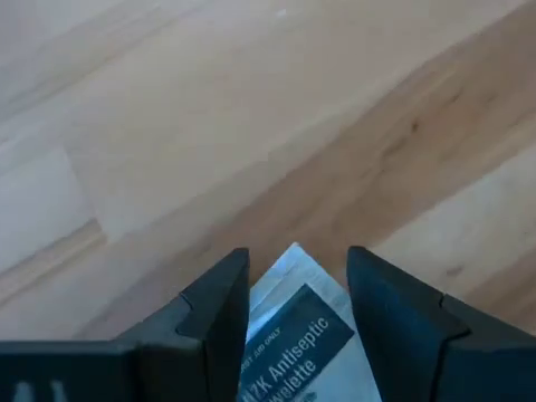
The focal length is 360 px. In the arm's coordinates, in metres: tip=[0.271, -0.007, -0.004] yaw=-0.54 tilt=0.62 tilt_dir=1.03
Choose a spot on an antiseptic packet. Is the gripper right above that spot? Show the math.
Antiseptic packet: at (290, 328)
Spot straight below the gripper: (304, 267)
Gap right in the picture ≈ -0.004 m
Gap up in the picture ≈ -0.018 m
Picture right, in the arm's axes = (cos(yaw), sin(yaw)) = (cos(-0.54), sin(-0.54)) = (0.858, -0.514)
Picture up, in the arm's axes = (-sin(yaw), cos(yaw)) = (0.514, 0.858)
Move = gap right · picture right + gap up · picture up = -0.004 · (0.858, -0.514) + (-0.018) · (0.514, 0.858) = (-0.013, -0.013) m
Target = tip + move = (0.271, -0.007) + (-0.013, -0.013) = (0.258, -0.020) m
Length of the move = √((-0.013)² + (-0.013)²) = 0.018 m
Lined up (within 0.02 m)? 0.018 < 0.02, so yes
